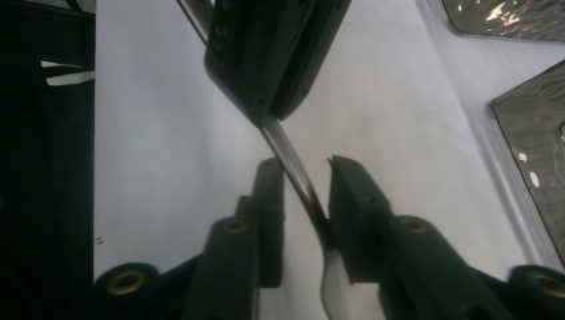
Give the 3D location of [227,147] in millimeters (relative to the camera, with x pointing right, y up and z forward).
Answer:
(-27, 6, 142)

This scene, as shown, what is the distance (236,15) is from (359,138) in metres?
0.116

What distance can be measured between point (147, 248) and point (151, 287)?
0.233 feet

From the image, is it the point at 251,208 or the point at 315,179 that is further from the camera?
the point at 315,179

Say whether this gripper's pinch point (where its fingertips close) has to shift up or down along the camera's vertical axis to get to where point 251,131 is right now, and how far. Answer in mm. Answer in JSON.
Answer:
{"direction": "up", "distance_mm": 21}

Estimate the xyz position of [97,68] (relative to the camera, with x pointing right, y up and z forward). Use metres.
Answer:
(-0.087, 0.043, 0.136)

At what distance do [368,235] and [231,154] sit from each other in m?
0.087

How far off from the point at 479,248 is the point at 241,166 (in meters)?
0.144

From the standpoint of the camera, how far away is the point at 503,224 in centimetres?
17.8

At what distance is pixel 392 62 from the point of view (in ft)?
0.646

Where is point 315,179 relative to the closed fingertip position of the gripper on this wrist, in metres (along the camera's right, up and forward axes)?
(0.008, -0.003, 0.038)

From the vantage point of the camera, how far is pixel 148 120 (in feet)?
0.443

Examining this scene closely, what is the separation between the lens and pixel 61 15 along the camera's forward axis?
0.886 feet

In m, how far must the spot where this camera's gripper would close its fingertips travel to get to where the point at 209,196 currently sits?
0.047

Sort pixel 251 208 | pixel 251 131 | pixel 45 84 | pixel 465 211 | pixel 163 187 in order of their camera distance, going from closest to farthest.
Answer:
pixel 251 208
pixel 163 187
pixel 251 131
pixel 465 211
pixel 45 84

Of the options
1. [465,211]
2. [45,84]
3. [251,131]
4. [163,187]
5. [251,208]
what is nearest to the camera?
[251,208]

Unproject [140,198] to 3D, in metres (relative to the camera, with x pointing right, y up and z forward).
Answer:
(-0.060, -0.016, 0.123)

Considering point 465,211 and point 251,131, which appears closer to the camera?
point 251,131

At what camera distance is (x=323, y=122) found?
0.537 feet

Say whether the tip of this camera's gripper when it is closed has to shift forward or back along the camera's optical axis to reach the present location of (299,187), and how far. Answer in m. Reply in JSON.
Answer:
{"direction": "back", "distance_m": 0.032}

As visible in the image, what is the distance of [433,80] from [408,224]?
17.1cm

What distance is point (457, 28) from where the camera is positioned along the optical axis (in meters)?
0.225

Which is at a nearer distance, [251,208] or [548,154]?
[251,208]

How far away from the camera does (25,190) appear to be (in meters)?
0.161

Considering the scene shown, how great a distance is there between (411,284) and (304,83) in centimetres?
6.0

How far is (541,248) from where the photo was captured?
18.1 centimetres

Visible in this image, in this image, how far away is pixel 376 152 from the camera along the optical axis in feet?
0.550
